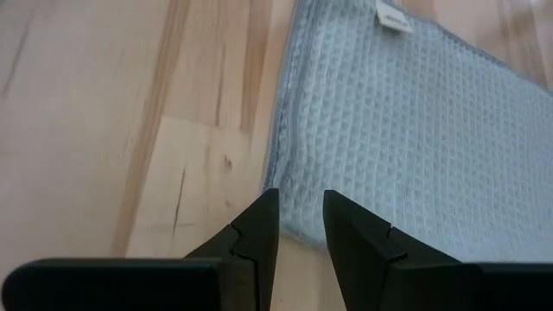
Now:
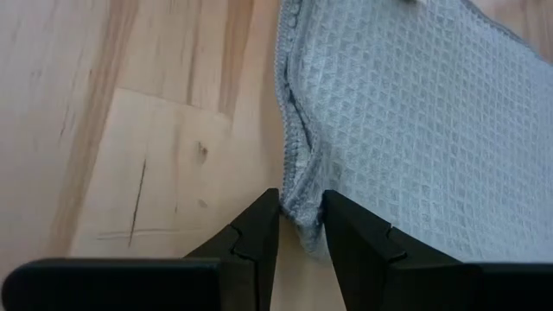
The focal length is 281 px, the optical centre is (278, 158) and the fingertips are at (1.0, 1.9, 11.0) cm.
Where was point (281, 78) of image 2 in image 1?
[281, 109]
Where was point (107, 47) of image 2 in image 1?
[156, 85]
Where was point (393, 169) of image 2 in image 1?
[387, 177]
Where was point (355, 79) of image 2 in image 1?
[351, 103]
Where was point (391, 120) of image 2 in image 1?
[384, 136]
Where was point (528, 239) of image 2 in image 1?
[521, 240]
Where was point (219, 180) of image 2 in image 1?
[239, 188]
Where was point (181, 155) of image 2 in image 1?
[211, 166]
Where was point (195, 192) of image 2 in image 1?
[222, 195]
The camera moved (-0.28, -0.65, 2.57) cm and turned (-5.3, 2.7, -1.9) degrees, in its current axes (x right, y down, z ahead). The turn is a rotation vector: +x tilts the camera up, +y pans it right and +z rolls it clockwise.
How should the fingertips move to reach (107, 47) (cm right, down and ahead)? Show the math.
Same point in image 1: (156, 85)
Lens distortion: small
With the camera's turn undone = (156, 85) rotated by (5.3, -2.7, 1.9) degrees = (139, 50)
Disparity in x = 139 - 107 = 32 px
Pixels from centre = 139 - 278 = -139 px
Depth = (focal length * move right - pixels from centre * move ahead) / disparity = (281 * (-0.28) - (-139) * 2.57) / 32 = (-78.68 - (-357.23)) / 32 = 278.55 / 32 = 8.7 cm
Right of the camera = (x - centre x) * depth / focal length = (107 - 278) * 8.7 / 281 = -5.3 cm
Down from the camera = (y - centre y) * depth / focal length = (47 - 158) * 8.7 / 281 = -3.4 cm
From the fingertips = (right, down, depth) - fingertips = (-5.3, -3.4, 8.7) - (1.0, 1.9, 11.0) = (-6.3, -5.3, -2.3) cm
Would the fingertips close on that exact spot? no
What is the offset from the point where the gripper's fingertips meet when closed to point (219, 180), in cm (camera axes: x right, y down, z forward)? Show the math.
Same point in image 1: (239, 188)
Lens distortion: small
With the camera's turn undone = (239, 188) rotated by (5.3, -2.7, 1.9) degrees = (225, 160)
Disparity in y = 160 - 180 = -20 px
Pixels from centre = 160 - 158 = 2 px
Depth = (focal length * move down - pixels from centre * move ahead) / disparity = (281 * (-0.65) - 2 * 2.57) / (-20) = (-182.65 - 5.14) / (-20) = -187.79 / (-20) = 9.4 cm
Right of the camera = (x - centre x) * depth / focal length = (219 - 278) * 9.4 / 281 = -2.0 cm
Down from the camera = (y - centre y) * depth / focal length = (180 - 158) * 9.4 / 281 = 0.7 cm
From the fingertips = (right, down, depth) - fingertips = (-2.0, 0.7, 9.4) - (1.0, 1.9, 11.0) = (-3.0, -1.2, -1.6) cm
Would the fingertips close on that exact spot? maybe
